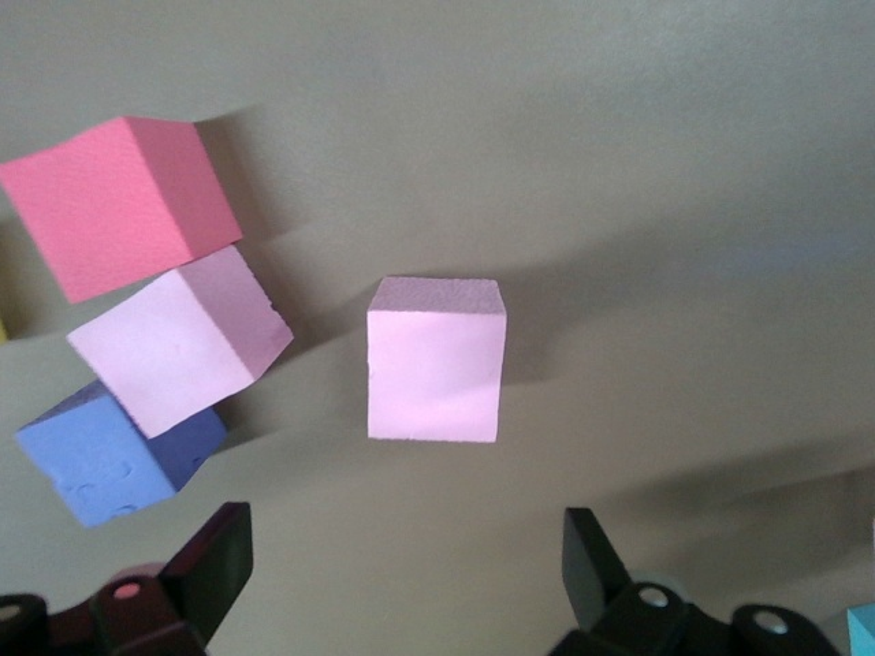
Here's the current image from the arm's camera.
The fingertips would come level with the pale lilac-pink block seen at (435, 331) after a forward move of 0.071 m.
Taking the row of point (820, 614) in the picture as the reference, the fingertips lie above it.
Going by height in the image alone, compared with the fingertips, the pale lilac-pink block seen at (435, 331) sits higher.
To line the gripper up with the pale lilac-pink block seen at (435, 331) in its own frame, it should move 0.007 m right and 0.057 m up.
